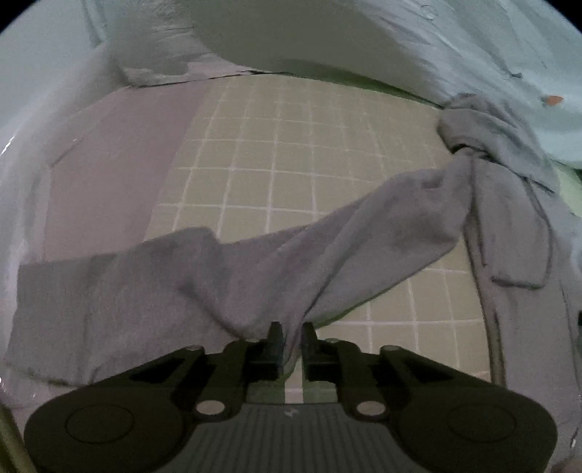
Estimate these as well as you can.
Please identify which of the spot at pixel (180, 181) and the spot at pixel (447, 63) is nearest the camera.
spot at pixel (180, 181)

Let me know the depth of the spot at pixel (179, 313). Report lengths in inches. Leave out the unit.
6.7

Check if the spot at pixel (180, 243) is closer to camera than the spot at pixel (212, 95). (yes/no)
yes

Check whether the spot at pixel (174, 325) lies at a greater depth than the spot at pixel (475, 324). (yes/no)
no

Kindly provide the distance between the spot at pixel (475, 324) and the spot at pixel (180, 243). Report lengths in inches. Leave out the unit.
9.7

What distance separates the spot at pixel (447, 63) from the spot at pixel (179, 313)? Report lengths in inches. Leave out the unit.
20.0

